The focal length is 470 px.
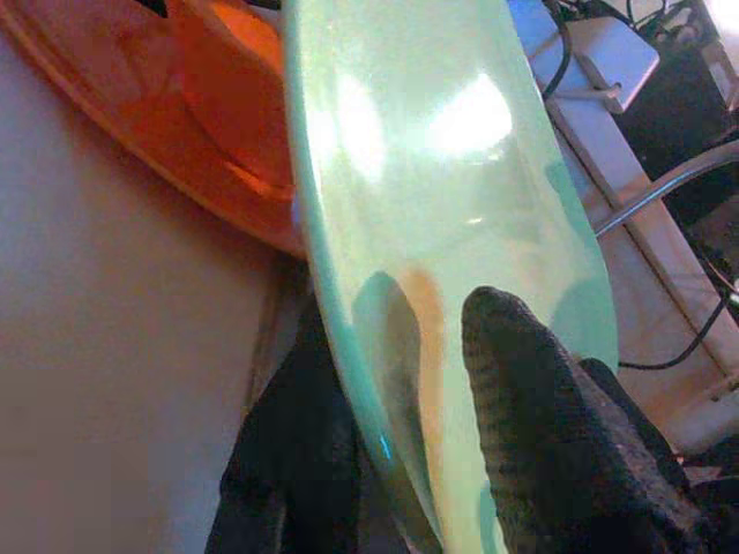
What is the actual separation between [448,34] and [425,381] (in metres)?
0.117

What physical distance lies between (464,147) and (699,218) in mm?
522

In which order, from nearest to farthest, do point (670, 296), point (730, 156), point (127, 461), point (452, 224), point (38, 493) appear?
point (38, 493)
point (127, 461)
point (452, 224)
point (730, 156)
point (670, 296)

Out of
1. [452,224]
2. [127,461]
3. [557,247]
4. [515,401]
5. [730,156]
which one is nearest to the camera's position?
[515,401]

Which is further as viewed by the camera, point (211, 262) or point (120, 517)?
point (211, 262)

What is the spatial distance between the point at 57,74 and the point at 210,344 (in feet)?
0.359

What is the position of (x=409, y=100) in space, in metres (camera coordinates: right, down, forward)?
(0.010, -0.051, 0.128)

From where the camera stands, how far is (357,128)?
0.348 feet

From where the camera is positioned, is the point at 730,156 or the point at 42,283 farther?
the point at 730,156

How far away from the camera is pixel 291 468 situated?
0.197 ft

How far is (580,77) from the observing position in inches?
16.27

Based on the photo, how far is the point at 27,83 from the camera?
16.1 centimetres

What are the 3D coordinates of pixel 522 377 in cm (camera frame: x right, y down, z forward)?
(2.3, 1.4, 7.1)

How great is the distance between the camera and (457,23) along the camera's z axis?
159 mm

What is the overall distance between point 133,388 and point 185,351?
1.09 inches

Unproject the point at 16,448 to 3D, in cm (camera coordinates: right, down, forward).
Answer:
(-7.0, 3.2, 9.1)

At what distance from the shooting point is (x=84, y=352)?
0.386 feet

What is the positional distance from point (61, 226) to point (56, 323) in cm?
3.8

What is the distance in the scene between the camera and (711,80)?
52.0cm

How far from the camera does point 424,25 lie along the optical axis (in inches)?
5.41

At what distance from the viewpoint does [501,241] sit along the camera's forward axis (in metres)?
0.169

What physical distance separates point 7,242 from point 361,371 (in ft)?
0.361
